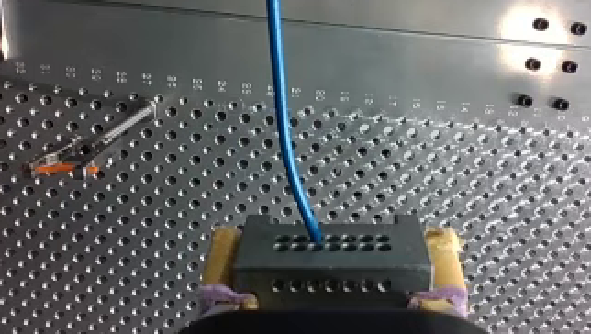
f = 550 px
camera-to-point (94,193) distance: 48.6 cm.
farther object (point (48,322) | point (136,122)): Point (48,322).
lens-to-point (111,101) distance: 46.1 cm.
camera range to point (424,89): 44.6 cm.
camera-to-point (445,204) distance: 47.9 cm.
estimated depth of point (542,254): 48.7 cm.
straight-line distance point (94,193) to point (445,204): 30.4 cm.
